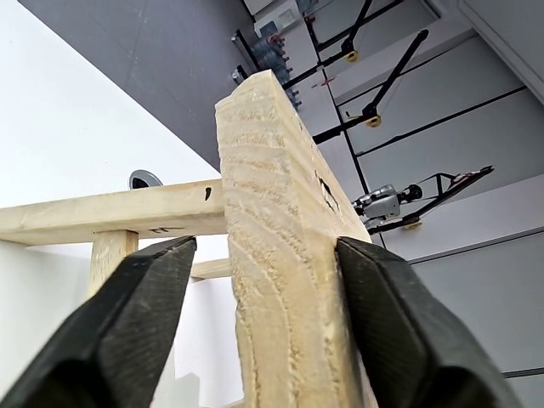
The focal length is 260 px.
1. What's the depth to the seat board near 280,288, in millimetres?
72 millimetres.
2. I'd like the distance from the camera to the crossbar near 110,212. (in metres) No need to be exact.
0.13 metres.
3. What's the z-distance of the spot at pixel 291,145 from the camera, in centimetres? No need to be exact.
10 centimetres.
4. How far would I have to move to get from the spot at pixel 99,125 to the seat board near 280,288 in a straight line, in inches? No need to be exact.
12 inches.
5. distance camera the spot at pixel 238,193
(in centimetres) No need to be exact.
9 centimetres.
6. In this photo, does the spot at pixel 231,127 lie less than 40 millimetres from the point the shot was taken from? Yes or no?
No.
